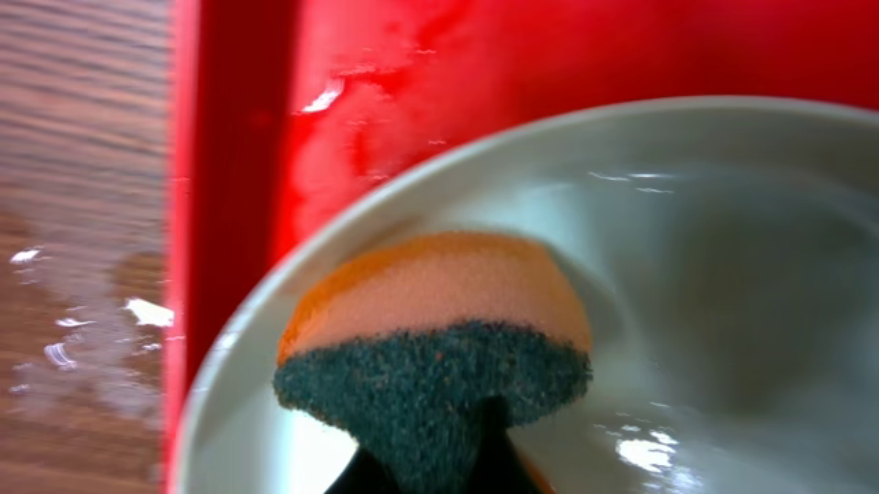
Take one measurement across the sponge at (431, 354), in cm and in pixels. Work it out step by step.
True size ~ 5.0 cm
Edge pixels: (342, 429), (550, 255)
Size in pixels = sqrt((550 - 342)**2 + (429 - 255)**2) = 271 px
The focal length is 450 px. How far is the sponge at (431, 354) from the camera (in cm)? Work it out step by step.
Depth = focal length * true size / size in pixels = 450 * 5.0 / 271 = 8.3 cm
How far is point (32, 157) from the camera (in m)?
0.094
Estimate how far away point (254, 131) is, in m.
0.087
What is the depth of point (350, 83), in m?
0.085
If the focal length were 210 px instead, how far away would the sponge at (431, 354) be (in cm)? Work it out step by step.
Depth = focal length * true size / size in pixels = 210 * 5.0 / 271 = 3.9 cm
